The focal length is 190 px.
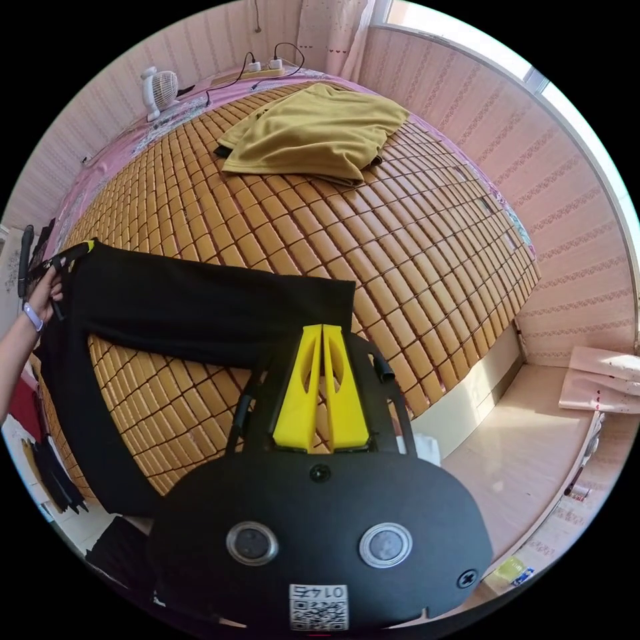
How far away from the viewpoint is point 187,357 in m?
0.174

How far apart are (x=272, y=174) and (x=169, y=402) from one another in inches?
12.73

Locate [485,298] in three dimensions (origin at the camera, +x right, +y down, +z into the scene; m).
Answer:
(0.223, -0.036, 0.193)

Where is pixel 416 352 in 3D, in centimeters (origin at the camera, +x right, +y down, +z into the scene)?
(10.1, 2.9, 18.1)

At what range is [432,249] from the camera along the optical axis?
0.197 meters

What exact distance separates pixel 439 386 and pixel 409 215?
0.213 m

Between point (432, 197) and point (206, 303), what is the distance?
0.334 metres

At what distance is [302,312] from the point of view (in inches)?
7.26

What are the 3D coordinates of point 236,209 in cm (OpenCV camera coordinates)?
(-10.8, -14.8, 19.7)

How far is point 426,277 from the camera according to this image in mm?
192

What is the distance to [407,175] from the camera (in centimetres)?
21.2

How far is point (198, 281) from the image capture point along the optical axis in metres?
0.183

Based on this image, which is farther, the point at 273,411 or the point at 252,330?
the point at 252,330

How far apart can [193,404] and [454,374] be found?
11.87 inches

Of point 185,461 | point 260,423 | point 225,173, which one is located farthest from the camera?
point 225,173

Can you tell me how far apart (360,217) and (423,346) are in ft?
0.542

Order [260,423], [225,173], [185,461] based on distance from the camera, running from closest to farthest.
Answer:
[260,423]
[185,461]
[225,173]

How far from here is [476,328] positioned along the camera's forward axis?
18.9 cm

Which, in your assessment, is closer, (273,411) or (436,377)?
(273,411)

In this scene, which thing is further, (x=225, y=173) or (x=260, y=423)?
(x=225, y=173)

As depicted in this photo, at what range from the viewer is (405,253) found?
19.5cm

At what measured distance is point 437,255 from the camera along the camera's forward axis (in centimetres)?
19.6

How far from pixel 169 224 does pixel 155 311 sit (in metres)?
0.133
